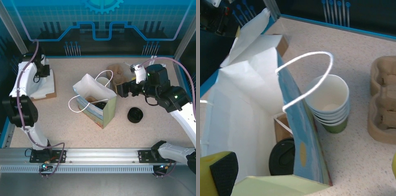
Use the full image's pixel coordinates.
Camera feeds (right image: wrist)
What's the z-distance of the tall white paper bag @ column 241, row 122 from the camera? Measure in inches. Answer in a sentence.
The tall white paper bag @ column 241, row 122 appears at a camera distance of 12.6 in.
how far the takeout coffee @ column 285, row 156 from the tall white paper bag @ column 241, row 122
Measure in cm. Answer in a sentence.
The distance from the takeout coffee @ column 285, row 156 to the tall white paper bag @ column 241, row 122 is 10.9 cm.
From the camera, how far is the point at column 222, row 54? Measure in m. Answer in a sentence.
The point at column 222, row 54 lies at roughly 0.775 m from the camera.
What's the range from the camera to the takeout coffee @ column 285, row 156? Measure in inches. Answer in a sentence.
Seen from the camera, the takeout coffee @ column 285, row 156 lies at a depth of 12.0 in.
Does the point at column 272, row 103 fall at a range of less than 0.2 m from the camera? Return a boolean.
false
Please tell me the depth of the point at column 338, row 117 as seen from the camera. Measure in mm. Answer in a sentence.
Along the camera's viewing axis, the point at column 338, row 117 is 322 mm out.
